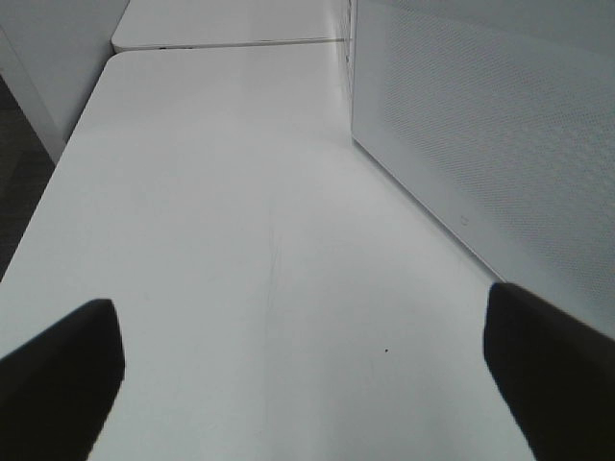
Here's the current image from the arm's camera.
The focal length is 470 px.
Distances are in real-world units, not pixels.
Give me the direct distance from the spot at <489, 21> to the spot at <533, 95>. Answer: 0.056 m.
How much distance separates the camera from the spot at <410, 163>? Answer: 0.462 m.
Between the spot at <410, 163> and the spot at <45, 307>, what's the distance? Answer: 0.360 m.
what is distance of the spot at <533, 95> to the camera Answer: 0.303 m.
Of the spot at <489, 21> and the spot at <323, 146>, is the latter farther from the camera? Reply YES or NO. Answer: YES.
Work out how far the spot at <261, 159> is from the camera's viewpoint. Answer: 0.542 m.
